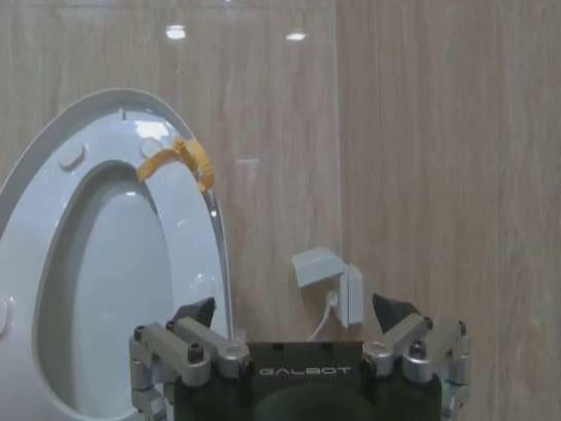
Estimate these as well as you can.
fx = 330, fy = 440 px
**I'm trying to figure out if the surface at column 482, row 382 or the surface at column 131, row 156 is closer to the camera. Which?**
surface at column 482, row 382

**Which of the surface at column 520, row 217 and the surface at column 136, row 0 is at the front, depth-wise?**
surface at column 520, row 217

**Tell me the distance between the surface at column 520, row 217 and the surface at column 136, row 0. Report lengths in cm. Leave out the unit.**
85.5

